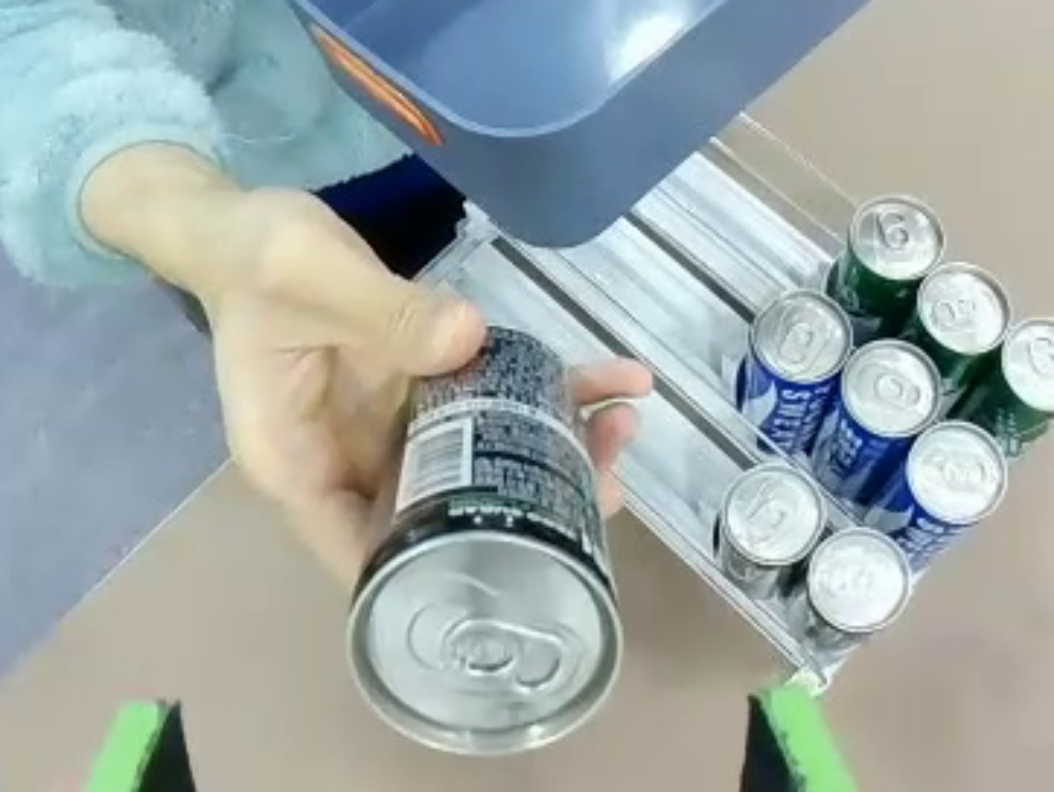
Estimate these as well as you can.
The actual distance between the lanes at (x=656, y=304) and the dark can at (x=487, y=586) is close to fifty-one centimetres.
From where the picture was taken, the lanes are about sixty-eight centimetres away.
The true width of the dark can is five centimetres.
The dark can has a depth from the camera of nineteen centimetres.
